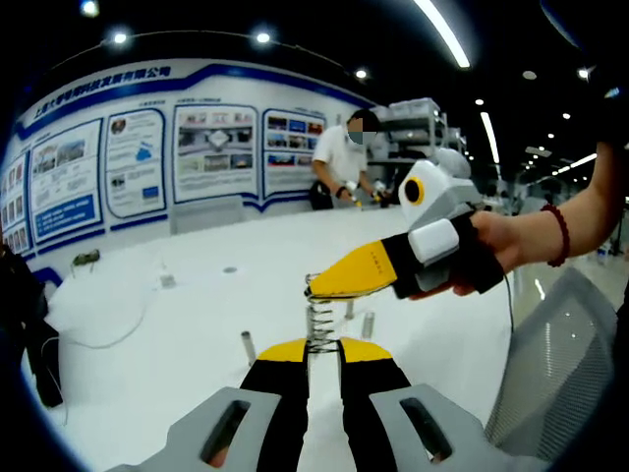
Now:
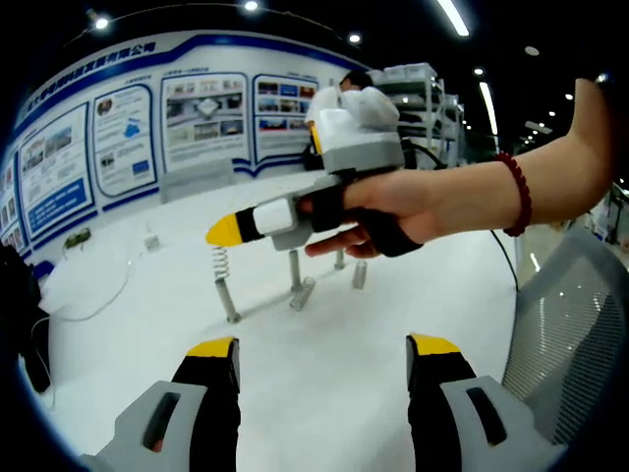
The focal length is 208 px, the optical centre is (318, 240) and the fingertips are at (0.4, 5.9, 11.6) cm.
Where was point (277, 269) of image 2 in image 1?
[295, 321]
